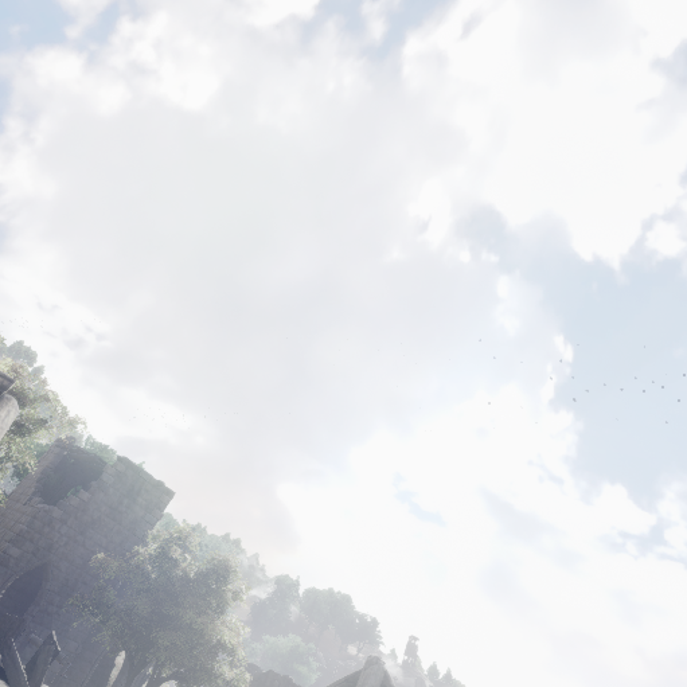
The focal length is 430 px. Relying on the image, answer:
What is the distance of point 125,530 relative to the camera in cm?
2357

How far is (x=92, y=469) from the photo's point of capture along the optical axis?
26083 mm

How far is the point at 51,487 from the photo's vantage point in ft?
81.4

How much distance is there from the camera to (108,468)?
23186 mm

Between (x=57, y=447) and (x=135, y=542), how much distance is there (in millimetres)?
7473

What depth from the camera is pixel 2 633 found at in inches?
346

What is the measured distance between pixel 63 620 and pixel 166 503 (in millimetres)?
6776

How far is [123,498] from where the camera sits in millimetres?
23668

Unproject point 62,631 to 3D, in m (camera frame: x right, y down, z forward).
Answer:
(-13.68, 13.76, 20.74)

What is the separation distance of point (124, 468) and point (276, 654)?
76.9m

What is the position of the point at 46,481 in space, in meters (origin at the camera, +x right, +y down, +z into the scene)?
(-16.88, 7.72, 23.65)

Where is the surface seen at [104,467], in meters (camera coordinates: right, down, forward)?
(-13.26, 6.70, 23.17)

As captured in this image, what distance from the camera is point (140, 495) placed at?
2444cm

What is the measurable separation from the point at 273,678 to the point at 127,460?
15318 mm

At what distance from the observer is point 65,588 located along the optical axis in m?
21.0

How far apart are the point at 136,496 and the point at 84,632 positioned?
6.38 metres

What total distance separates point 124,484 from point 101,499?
1.33 m

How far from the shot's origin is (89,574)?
71.9 feet
